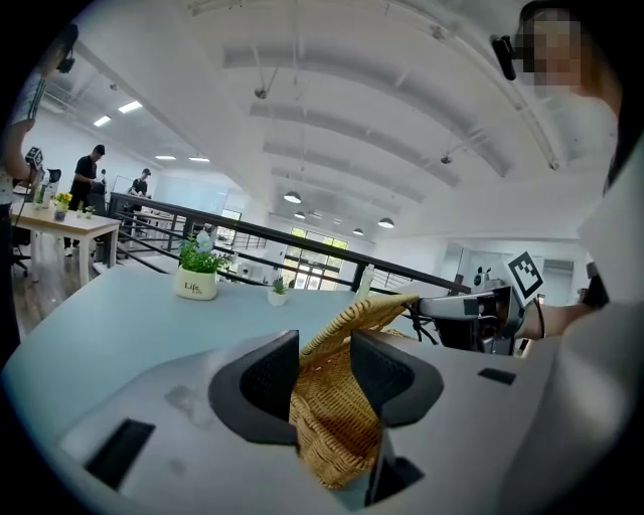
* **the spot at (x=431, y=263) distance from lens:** 4.03 m.
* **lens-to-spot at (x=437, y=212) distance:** 3.89 m.
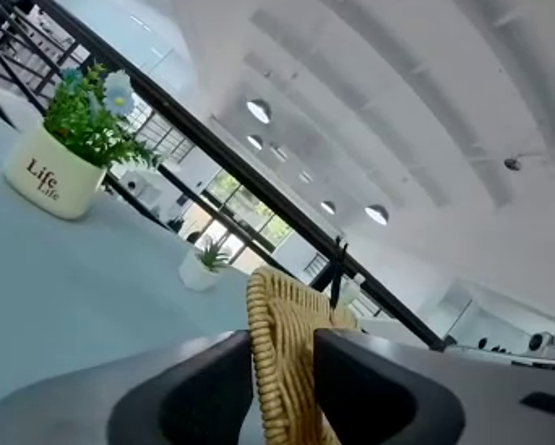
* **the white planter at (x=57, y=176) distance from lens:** 0.22 m.
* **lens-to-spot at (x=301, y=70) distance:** 4.33 m.
